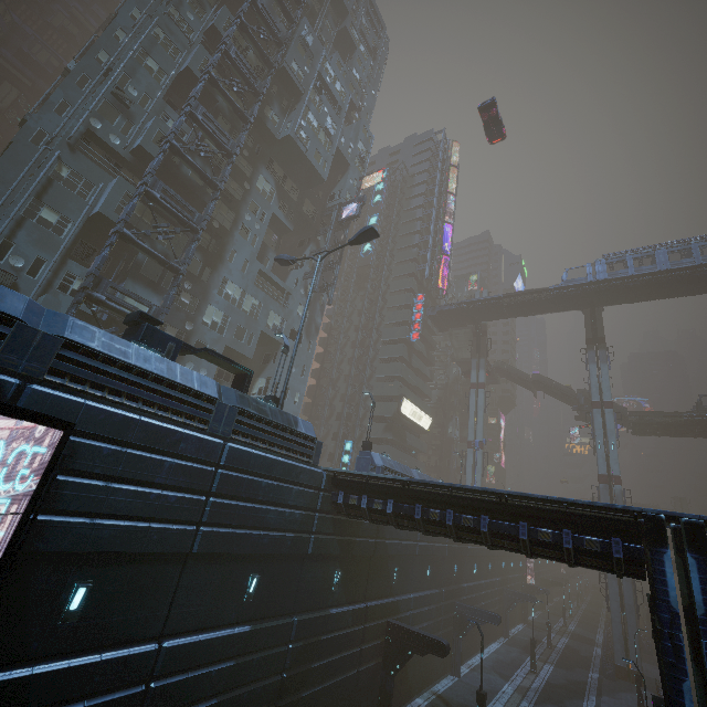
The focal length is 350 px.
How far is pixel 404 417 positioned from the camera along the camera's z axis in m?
49.5

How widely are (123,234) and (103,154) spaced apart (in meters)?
7.56

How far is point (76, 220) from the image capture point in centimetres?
2170

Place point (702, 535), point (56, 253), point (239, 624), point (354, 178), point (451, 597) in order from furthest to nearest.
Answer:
point (354, 178) > point (451, 597) > point (56, 253) > point (239, 624) > point (702, 535)

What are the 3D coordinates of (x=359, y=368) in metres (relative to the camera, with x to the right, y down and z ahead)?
(0.89, 2.18, 51.56)

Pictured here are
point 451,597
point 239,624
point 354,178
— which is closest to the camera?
point 239,624

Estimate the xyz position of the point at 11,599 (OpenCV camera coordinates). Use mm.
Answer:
(-7836, 5633, 8102)

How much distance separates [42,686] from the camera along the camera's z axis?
826 centimetres

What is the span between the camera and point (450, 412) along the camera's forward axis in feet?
222

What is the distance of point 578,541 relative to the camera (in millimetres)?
11648

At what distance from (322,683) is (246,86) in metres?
41.6

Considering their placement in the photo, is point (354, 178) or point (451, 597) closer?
point (451, 597)

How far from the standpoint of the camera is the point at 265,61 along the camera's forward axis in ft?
109

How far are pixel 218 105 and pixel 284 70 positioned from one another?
10021 mm

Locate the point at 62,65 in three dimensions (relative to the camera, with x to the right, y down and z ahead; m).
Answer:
(-40.84, -40.37, 49.59)

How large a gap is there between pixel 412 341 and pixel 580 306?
2351 cm

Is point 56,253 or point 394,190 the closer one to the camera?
point 56,253

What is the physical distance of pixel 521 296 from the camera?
50.2m

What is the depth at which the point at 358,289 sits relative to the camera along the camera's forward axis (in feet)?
204

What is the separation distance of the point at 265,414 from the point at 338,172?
38.3m

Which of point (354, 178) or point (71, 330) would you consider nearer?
point (71, 330)

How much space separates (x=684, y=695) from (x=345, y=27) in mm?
66455

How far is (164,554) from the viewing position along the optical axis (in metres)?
10.8
